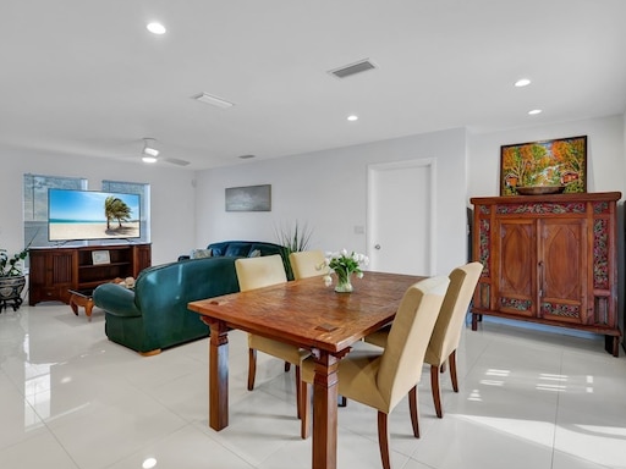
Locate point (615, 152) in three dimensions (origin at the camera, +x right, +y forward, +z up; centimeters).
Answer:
(314, 385, 87)

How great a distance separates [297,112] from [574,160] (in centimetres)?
308

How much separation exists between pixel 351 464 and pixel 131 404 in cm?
154

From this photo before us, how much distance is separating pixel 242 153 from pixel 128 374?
3723 millimetres

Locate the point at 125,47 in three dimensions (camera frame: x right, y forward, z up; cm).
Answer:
(-120, 214, 120)

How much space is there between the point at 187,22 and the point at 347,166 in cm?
357

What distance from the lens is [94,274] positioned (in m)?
5.67

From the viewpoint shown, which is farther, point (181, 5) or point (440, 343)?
point (440, 343)

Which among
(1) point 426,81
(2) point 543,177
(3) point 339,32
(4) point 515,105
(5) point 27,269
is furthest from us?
(5) point 27,269

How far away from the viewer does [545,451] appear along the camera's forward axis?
2072 millimetres

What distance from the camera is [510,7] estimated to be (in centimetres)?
187

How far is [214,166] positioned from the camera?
6918 millimetres

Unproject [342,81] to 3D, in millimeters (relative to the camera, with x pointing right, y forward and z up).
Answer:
(232, 2788, 1224)

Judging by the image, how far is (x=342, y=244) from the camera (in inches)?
211

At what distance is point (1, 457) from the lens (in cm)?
181

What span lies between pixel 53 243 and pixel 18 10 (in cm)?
467

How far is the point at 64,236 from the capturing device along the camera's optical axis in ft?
17.7

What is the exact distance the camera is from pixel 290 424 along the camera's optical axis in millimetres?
2245

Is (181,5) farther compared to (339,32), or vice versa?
(339,32)

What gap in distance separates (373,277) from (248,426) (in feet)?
5.52

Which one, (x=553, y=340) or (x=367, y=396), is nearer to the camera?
(x=367, y=396)

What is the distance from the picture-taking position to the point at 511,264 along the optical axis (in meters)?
3.94

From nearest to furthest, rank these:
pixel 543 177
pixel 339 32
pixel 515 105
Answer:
1. pixel 339 32
2. pixel 515 105
3. pixel 543 177
